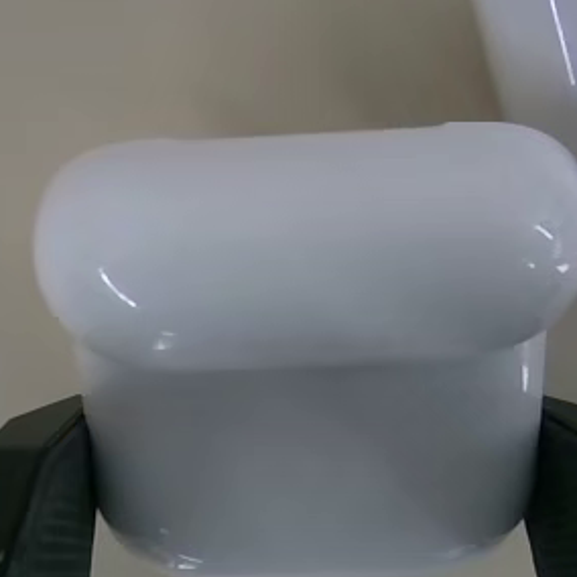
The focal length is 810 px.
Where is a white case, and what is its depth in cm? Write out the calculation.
Location: (315, 368)
Endpoints: (82, 368), (545, 343)
Size in the image = √((545 − 82)² + (368 − 343)²) = 464 px
Actual size ≈ 4.7 cm
Distance = focal length × actual size ÷ size in the image = 810 × 4.7 ÷ 464 = 8.2 cm
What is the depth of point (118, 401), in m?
0.08
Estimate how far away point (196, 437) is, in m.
0.08
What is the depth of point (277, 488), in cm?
8.5
